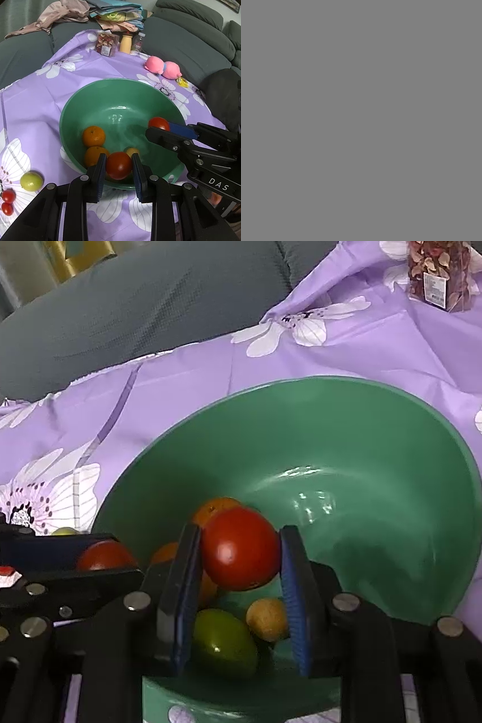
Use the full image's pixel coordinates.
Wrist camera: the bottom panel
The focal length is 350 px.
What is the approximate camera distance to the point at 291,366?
377 mm

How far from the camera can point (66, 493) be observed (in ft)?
1.051

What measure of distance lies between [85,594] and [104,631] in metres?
0.055

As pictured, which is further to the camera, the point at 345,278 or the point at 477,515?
the point at 345,278

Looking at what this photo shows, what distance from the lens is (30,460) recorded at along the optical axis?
0.413 metres

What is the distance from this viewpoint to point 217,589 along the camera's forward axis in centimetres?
21.7

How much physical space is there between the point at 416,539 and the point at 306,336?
0.321 meters

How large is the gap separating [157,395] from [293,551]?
39.6cm

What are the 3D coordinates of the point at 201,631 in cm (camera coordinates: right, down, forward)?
(-2.0, 7.9, 17.0)

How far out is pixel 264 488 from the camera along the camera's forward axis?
26.1 cm

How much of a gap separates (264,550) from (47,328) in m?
0.761

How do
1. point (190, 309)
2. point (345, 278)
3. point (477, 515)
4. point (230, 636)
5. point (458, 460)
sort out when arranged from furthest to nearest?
point (190, 309) > point (345, 278) > point (230, 636) > point (458, 460) > point (477, 515)

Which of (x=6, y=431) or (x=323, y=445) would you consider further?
(x=6, y=431)

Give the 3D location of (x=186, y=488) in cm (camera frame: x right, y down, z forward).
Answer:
(-3.9, 0.5, 25.0)

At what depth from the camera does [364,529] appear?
0.213 meters

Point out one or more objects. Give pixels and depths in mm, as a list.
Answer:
- green fruit [224,641]: 165 mm

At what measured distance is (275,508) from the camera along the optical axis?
0.818 feet

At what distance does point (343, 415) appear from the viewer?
8.71 inches
